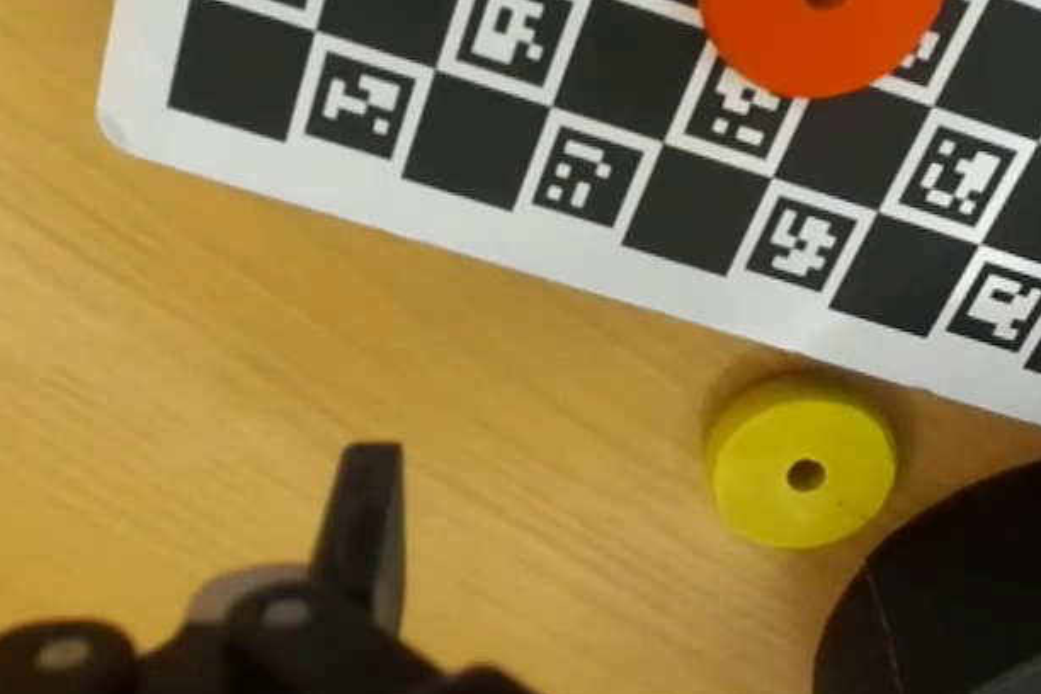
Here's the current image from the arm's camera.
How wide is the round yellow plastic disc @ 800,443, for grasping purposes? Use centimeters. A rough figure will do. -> 4 centimeters
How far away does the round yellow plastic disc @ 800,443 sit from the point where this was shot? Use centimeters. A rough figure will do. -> 24 centimeters
